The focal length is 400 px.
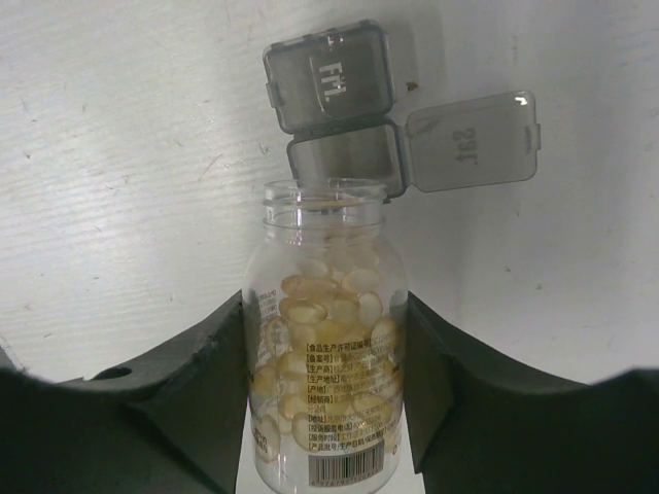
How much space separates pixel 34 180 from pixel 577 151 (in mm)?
224

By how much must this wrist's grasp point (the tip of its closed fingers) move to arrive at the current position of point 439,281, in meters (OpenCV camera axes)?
(0.049, -0.004, 0.026)

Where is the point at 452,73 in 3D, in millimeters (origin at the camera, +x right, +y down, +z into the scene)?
(43, -63, 142)

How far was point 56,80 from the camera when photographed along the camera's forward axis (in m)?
0.156

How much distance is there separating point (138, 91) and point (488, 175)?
134mm

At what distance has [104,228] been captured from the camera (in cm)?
18.1

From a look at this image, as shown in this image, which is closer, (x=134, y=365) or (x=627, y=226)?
(x=134, y=365)

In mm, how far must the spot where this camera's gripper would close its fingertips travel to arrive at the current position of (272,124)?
70

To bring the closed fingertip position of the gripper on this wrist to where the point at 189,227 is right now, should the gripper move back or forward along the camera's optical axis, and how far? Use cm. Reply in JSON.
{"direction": "forward", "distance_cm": 2.7}

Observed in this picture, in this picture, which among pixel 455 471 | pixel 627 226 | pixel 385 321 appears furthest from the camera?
pixel 627 226

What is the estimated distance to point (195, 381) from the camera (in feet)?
0.255

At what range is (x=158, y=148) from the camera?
0.536ft

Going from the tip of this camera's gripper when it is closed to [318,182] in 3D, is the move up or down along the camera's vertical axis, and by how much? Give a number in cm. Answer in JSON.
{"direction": "up", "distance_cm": 4.0}

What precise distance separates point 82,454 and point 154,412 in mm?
12

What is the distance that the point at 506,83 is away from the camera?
0.142 m

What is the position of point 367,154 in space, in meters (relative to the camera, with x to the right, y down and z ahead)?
(0.012, -0.032, 0.134)

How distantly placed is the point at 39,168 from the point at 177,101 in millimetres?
72

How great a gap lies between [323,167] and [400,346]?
0.064m

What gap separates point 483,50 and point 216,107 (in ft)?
0.327

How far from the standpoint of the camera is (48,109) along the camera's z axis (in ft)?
0.529

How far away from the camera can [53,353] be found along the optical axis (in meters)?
0.215

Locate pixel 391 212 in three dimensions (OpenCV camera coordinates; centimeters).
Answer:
(2.5, -1.5, 16.5)

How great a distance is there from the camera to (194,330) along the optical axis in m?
0.101

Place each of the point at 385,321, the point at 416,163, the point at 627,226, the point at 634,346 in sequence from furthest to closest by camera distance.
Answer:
the point at 634,346 > the point at 627,226 > the point at 416,163 > the point at 385,321

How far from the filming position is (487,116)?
0.123 metres

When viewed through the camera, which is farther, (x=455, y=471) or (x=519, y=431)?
(x=455, y=471)

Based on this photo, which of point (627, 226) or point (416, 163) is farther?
point (627, 226)
